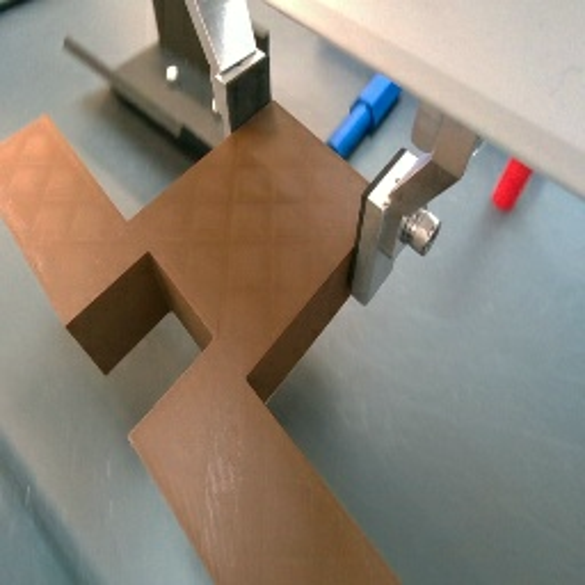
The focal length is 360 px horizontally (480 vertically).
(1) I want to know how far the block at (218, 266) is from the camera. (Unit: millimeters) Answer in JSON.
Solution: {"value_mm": 124}
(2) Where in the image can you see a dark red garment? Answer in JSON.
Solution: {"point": null}
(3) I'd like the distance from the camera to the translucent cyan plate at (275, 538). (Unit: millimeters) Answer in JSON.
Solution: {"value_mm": null}
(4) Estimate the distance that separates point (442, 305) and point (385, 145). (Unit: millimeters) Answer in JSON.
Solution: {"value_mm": 111}
